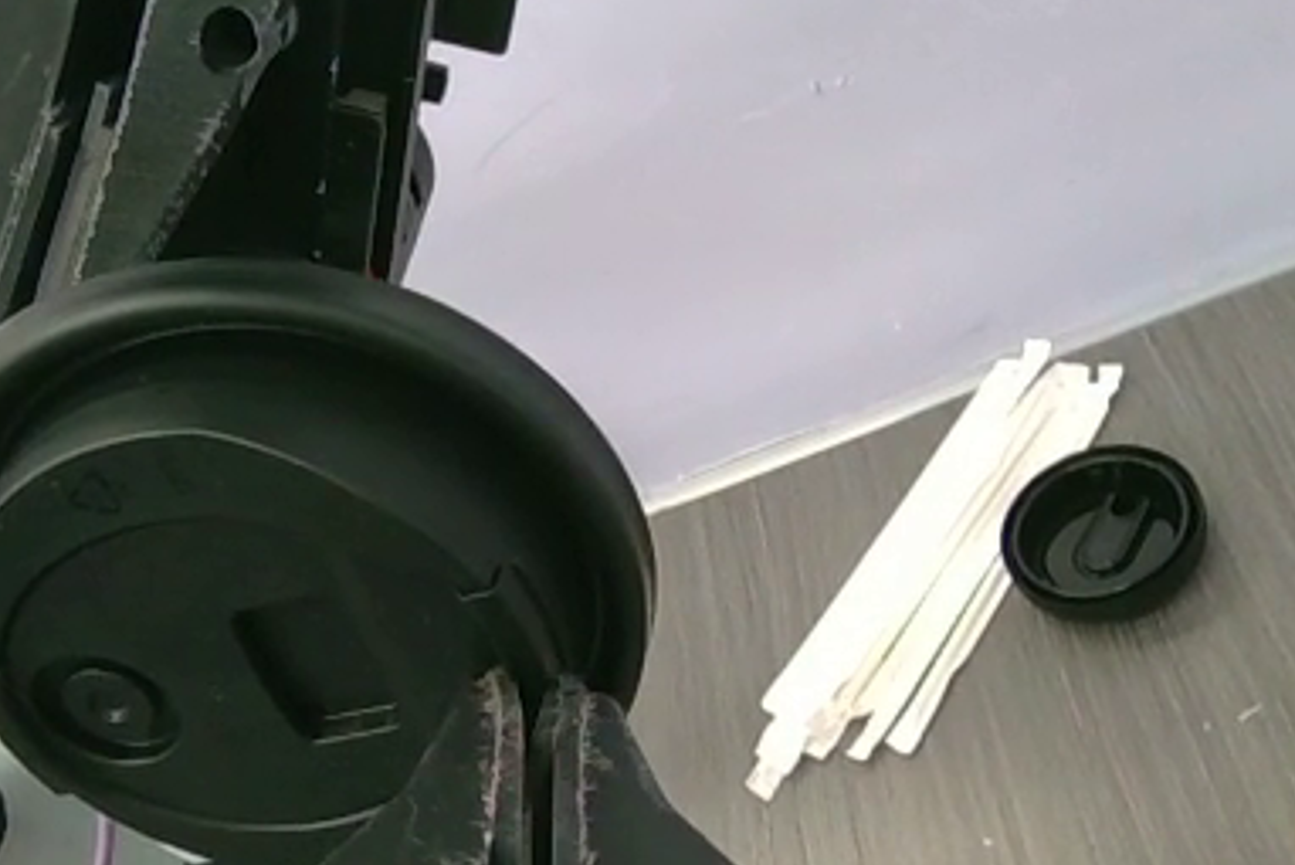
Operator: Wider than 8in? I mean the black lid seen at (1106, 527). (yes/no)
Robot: No.
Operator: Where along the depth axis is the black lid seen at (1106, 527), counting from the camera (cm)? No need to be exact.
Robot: Approx. 62cm.
